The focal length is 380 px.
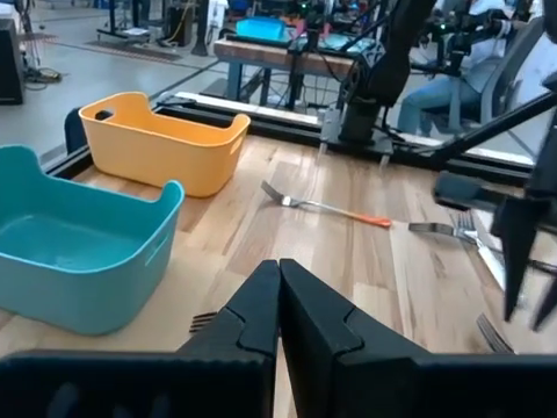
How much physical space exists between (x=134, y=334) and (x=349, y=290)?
0.200 meters

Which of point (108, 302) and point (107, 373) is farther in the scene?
point (108, 302)

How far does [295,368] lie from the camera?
0.082 m

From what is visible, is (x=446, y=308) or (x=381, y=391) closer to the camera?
(x=381, y=391)

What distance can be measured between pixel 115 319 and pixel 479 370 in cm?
27.7

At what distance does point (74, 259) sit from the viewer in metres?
0.336

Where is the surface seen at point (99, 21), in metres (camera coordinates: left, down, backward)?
(2.691, -2.815, -5.420)

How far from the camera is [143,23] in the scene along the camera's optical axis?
5227mm

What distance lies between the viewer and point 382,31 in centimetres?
59.8

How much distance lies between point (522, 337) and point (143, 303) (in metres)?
0.336

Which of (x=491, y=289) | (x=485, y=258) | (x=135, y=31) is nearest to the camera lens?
(x=491, y=289)

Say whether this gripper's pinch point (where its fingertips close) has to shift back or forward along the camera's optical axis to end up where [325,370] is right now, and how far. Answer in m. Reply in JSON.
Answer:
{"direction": "back", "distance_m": 0.046}

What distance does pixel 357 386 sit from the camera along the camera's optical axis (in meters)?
0.052

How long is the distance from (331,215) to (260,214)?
9.2 cm

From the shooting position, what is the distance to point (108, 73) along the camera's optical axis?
4028 mm

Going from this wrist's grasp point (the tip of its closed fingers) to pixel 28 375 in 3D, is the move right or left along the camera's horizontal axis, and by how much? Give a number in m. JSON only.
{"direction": "left", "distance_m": 0.023}

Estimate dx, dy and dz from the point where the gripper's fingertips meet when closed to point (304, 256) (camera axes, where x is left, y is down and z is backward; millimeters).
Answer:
(-26, 30, -292)

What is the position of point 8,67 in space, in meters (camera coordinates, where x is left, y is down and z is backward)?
(2.187, -1.146, -2.859)

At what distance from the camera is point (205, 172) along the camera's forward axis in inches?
17.62

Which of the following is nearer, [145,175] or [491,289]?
[491,289]

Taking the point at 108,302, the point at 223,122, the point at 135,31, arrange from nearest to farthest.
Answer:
1. the point at 108,302
2. the point at 223,122
3. the point at 135,31

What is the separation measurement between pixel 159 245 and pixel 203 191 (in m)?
0.180

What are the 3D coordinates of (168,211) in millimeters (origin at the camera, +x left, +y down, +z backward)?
(102, 3, -340)

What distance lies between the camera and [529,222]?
29.0 cm

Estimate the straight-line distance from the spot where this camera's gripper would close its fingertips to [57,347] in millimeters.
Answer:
233

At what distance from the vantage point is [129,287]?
0.848 ft

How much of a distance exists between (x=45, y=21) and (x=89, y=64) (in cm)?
174.4
